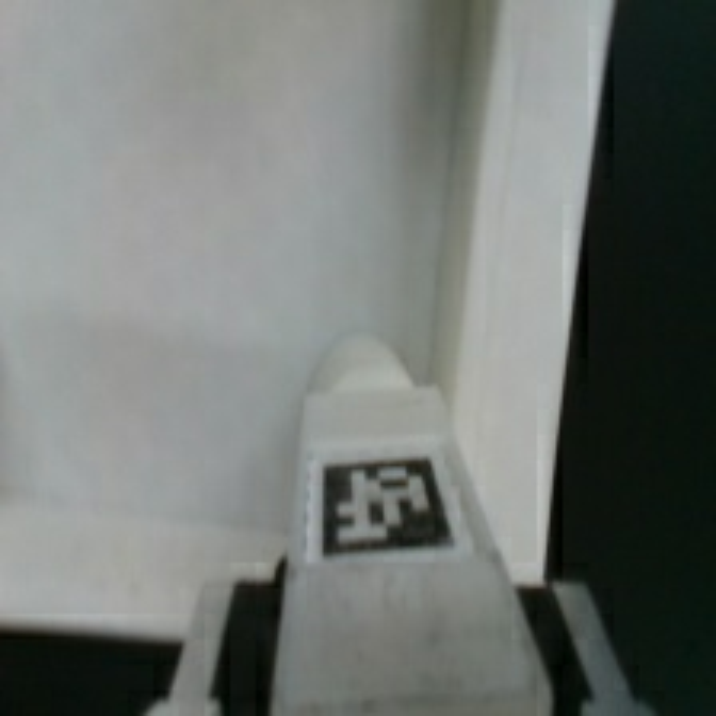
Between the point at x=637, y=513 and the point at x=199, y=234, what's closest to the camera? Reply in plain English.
Of the point at x=637, y=513 and the point at x=199, y=234, the lower depth value goes to the point at x=199, y=234.
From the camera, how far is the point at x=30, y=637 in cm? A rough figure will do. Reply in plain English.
The camera sees the point at x=30, y=637 at a depth of 15 centimeters.
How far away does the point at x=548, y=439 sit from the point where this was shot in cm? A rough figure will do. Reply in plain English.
Along the camera's viewing axis, the point at x=548, y=439 is 13 centimeters out.
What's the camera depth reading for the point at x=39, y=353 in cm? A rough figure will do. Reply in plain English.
Measured from the camera, the point at x=39, y=353 is 14 centimeters away.
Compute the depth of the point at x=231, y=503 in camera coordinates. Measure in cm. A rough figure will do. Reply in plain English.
Judging by eye, the point at x=231, y=503 is 15 centimeters from the camera.
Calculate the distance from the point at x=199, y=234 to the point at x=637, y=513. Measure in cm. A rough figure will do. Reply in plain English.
The point at x=199, y=234 and the point at x=637, y=513 are 15 centimeters apart.
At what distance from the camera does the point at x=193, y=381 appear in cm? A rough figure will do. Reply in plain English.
The depth of the point at x=193, y=381 is 15 centimeters.
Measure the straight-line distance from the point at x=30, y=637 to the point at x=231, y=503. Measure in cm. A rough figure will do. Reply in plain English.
The distance from the point at x=30, y=637 to the point at x=231, y=503 is 6 centimeters.
